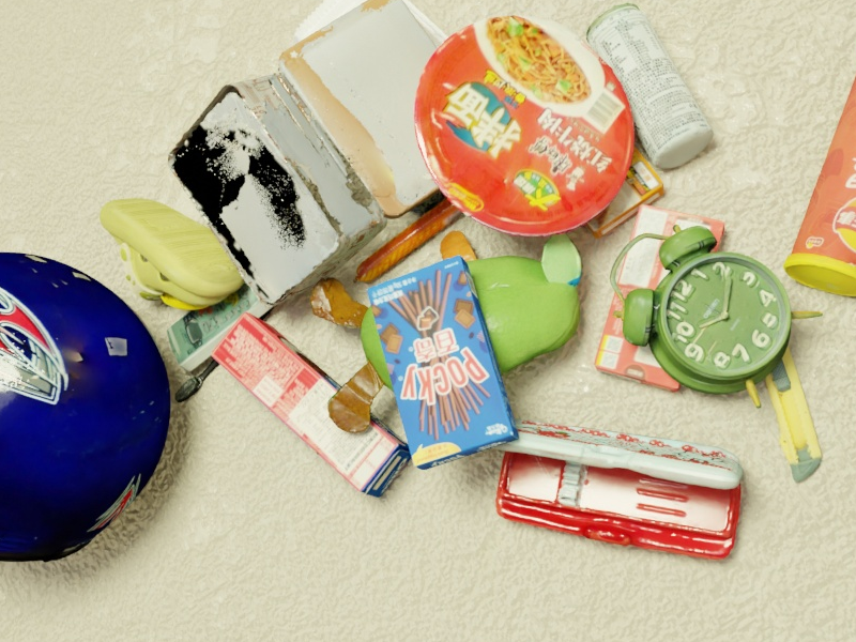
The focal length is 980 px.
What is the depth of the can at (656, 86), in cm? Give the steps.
Edge pixels: (611, 9), (688, 162)
Actual span ≈ 15.4 cm
Apparent span = √((688 - 611)² + (162 - 9)²) = 171 px
Distance = focal length × actual span / apparent span = 980 × 15.4 / 171 = 88.3 cm
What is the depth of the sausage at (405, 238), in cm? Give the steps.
Edge pixels: (356, 280), (454, 205)
Actual span ≈ 11.7 cm
Apparent span = √((454 - 356)² + (280 - 205)²) = 123 px
Distance = focal length × actual span / apparent span = 980 × 11.7 / 123 = 93.2 cm
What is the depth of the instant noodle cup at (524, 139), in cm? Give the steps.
Edge pixels: (414, 121), (634, 121)
Actual span ≈ 18.9 cm
Apparent span = 634 - 414 = 220 px
Distance = focal length × actual span / apparent span = 980 × 18.9 / 220 = 84.2 cm
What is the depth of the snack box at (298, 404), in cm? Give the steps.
Edge pixels: (228, 332), (394, 478)
Actual span ≈ 20.4 cm
Apparent span = √((394 - 228)² + (478 - 332)²) = 221 px
Distance = focal length × actual span / apparent span = 980 × 20.4 / 221 = 90.5 cm
